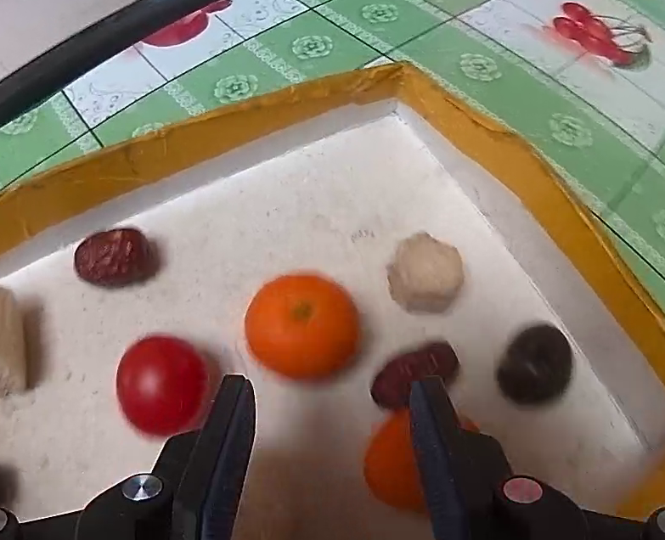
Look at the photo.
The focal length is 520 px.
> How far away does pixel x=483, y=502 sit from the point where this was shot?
3 inches
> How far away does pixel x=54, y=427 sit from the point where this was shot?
6 inches
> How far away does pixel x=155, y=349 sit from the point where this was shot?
6 inches
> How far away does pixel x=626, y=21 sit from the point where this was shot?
11 inches
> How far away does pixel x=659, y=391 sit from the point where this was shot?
6 inches
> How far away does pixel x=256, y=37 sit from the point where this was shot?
10 inches
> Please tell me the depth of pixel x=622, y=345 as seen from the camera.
6 inches
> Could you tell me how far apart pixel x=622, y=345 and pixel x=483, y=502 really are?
4 inches
